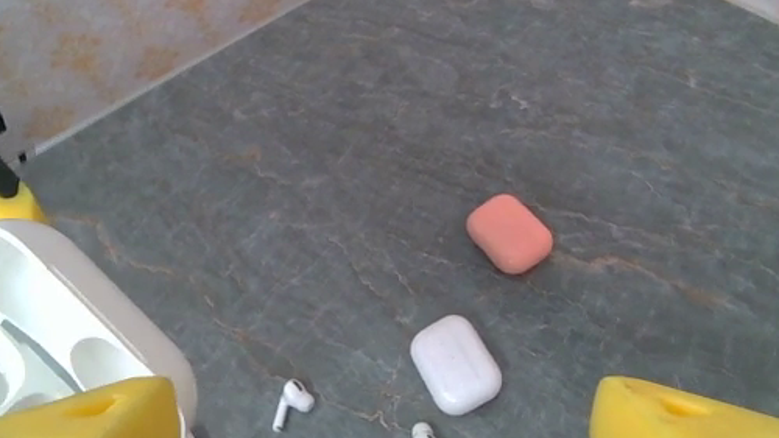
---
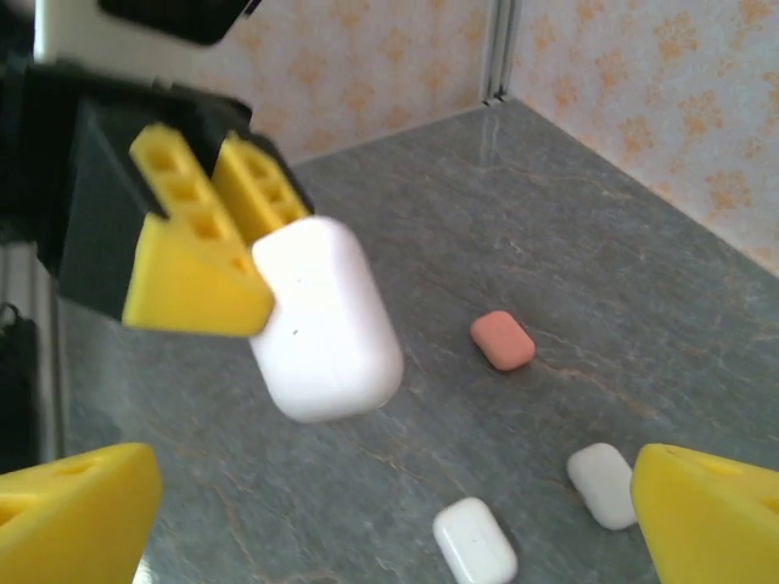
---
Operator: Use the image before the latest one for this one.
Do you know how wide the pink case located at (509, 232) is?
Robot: 5.9 centimeters
